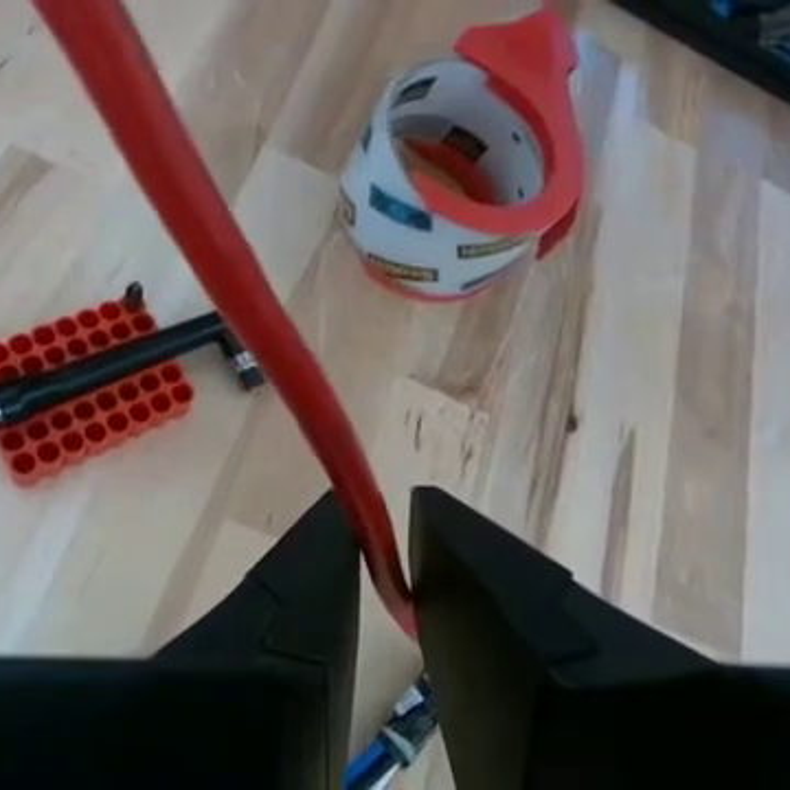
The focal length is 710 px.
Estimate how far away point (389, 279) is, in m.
0.298
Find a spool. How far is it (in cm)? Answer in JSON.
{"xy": [466, 163], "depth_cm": 33.3}
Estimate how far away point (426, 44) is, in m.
0.365
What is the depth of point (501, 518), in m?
0.278
